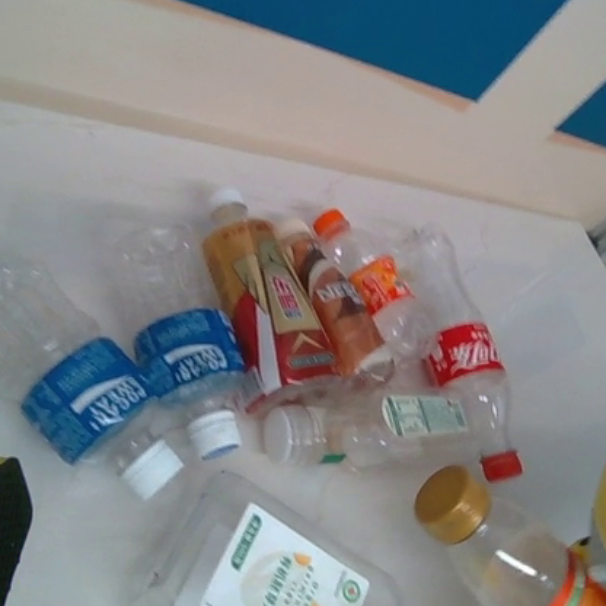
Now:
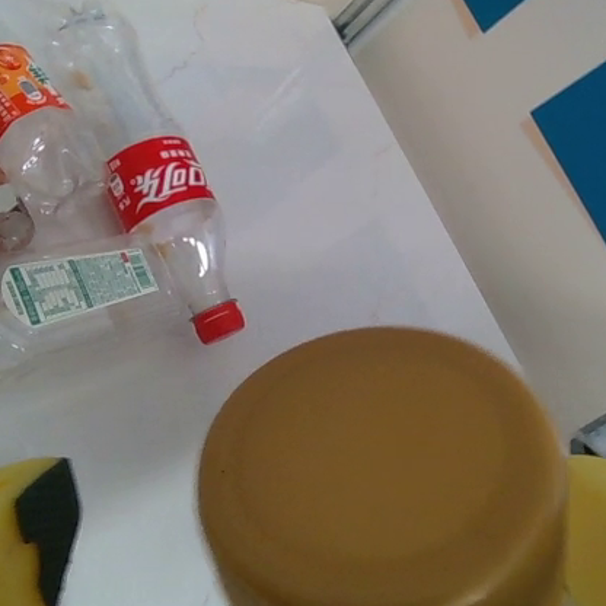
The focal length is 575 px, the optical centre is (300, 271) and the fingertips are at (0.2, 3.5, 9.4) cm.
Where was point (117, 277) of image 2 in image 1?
[444, 415]
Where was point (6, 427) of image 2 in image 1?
[357, 506]
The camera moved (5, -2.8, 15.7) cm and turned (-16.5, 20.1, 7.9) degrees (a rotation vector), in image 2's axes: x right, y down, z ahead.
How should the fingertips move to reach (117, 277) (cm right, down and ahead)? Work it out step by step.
Same point in image 1: (444, 415)
Lens distortion: small
Without the rotation = (444, 415) rotated by (16.5, -20.1, -7.9) degrees = (244, 238)
Shift in x = 244 − 117 = 127 px
Pixels from centre = 244 − 300 = -56 px
Depth = (focal length × move right − pixels from centre × move ahead) ÷ shift = (575 × 5 − (-56) × 15.7) ÷ 127 = (2875 − (-879.2)) ÷ 127 = 3754.2 ÷ 127 = 29.6 cm
Right of the camera = (x − centre x) × depth ÷ focal length = (117 − 300) × 29.6 ÷ 575 = -9.4 cm
Down from the camera = (y − centre y) × depth ÷ focal length = (277 − 271) × 29.6 ÷ 575 = 0.3 cm
Offset = (right, down, depth) − fingertips = (-9.4, 0.3, 29.6) − (0.2, 3.5, 9.4) = (-9.6, -3.2, 20.2) cm
Between the fingers? no
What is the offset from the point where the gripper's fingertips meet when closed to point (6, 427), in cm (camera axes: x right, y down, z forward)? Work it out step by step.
Same point in image 1: (357, 506)
Lens distortion: small
Without the rotation = (357, 506) rotated by (16.5, -20.1, -7.9) degrees = (174, 335)
Shift in x = 174 − 6 = 168 px
Pixels from centre = 174 − 300 = -126 px
Depth = (focal length × move right − pixels from centre × move ahead) ÷ shift = (575 × 5 − (-126) × 15.7) ÷ 168 = (2875 − (-1978.2)) ÷ 168 = 4853.2 ÷ 168 = 28.9 cm
Right of the camera ≈ -15.0 cm
Down from the camera ≈ 7.9 cm
Offset = (right, down, depth) − fingertips = (-15.0, 7.9, 28.9) − (0.2, 3.5, 9.4) = (-15.2, 4.4, 19.5) cm
Between the fingers? no
